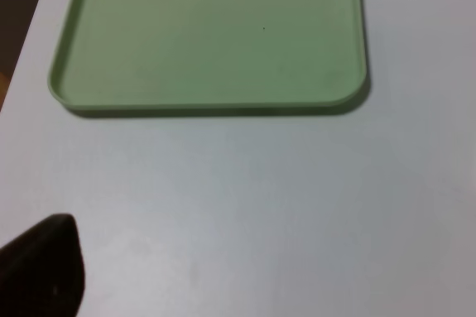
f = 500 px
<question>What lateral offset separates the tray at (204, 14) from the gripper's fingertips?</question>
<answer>5.6 cm left</answer>
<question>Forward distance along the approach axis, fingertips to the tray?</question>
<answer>31.9 cm</answer>
